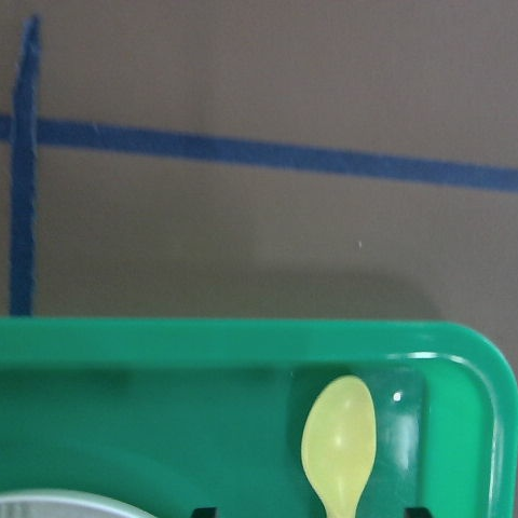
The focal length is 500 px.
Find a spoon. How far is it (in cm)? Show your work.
Pixel: (345, 458)
Edges: (301, 446), (375, 446)
Span in the image = 375 - 301 = 74 px
Real span ≈ 3.2 cm
Depth = focal length * real span / span in the image = 500 * 3.2 / 74 = 21.6 cm
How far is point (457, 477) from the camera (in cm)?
22.0
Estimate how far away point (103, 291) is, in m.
0.21
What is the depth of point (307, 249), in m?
0.22
